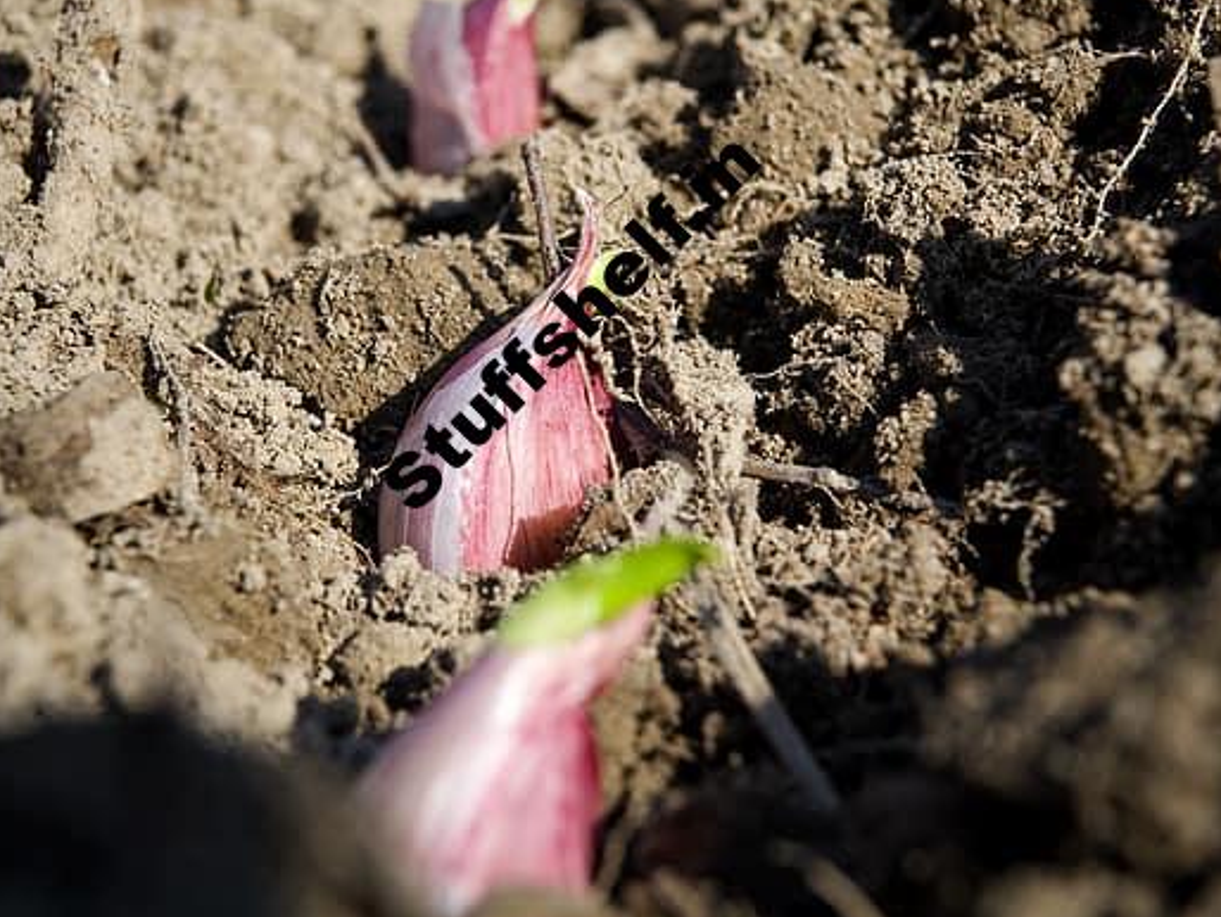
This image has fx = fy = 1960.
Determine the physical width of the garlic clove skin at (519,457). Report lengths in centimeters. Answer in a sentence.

To grasp the garlic clove skin at (519,457), the gripper must open about 1.6 cm.

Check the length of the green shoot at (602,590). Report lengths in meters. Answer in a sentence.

The object referred to as the green shoot at (602,590) is roughly 0.016 m long.

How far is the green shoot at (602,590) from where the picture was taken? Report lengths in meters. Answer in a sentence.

The green shoot at (602,590) sits 0.134 m from the camera.

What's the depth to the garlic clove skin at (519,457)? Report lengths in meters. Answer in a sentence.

The garlic clove skin at (519,457) has a depth from the camera of 0.163 m.

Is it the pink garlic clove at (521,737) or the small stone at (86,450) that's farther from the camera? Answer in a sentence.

Between the pink garlic clove at (521,737) and the small stone at (86,450), the more distant from the lens is the small stone.

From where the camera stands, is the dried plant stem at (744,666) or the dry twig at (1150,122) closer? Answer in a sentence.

Between the dried plant stem at (744,666) and the dry twig at (1150,122), the one more in the foreground is the dried plant stem.

